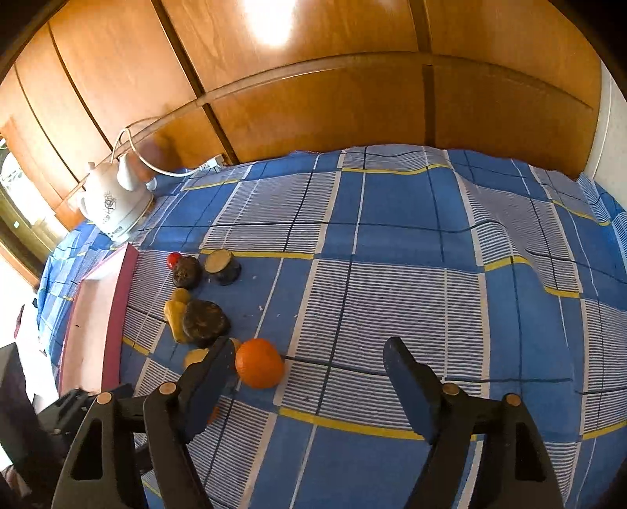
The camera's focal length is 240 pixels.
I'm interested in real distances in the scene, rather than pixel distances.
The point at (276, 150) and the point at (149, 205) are 30.6 cm apart.
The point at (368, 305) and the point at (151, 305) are 27.6 cm apart.
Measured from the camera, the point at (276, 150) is 41.3 cm away.
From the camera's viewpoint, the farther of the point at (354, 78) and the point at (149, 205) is the point at (149, 205).
